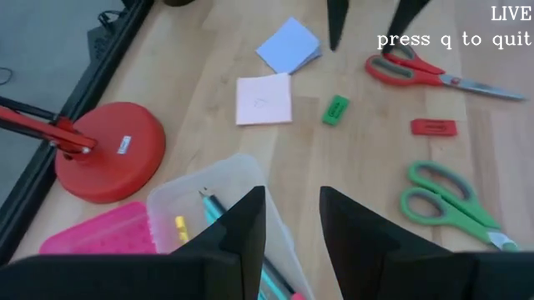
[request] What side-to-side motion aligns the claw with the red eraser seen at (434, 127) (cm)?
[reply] right: 19.2 cm
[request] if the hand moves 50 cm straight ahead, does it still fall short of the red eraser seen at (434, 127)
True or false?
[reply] false
